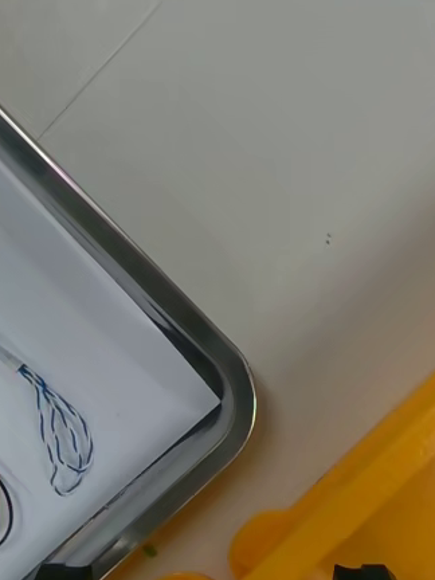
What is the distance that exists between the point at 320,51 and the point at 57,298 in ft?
0.590

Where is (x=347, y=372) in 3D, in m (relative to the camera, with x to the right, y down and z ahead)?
(0.067, 0.043, 0.272)

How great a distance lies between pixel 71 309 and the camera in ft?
0.895

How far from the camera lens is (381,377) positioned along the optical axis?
0.890 feet

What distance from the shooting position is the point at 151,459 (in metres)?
0.274

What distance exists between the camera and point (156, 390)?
27.3 centimetres

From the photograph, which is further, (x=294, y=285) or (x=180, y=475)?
(x=294, y=285)

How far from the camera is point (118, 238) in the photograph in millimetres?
268

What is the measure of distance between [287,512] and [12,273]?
0.191m

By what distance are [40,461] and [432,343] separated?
21.4 cm

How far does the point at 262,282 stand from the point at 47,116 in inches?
5.39

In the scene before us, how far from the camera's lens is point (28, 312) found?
0.274 m

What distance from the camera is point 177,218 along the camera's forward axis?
271mm

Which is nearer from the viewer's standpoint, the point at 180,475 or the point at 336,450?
the point at 180,475

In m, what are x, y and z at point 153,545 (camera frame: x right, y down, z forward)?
(-0.035, 0.140, 0.280)

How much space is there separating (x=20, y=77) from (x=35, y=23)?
0.089ft

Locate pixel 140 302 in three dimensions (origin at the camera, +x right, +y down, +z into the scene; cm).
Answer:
(-3.9, 0.7, 27.1)

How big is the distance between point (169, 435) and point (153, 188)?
0.127 meters

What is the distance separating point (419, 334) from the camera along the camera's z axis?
27.0 cm

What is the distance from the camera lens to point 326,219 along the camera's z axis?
0.884ft

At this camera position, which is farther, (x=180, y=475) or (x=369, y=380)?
(x=369, y=380)
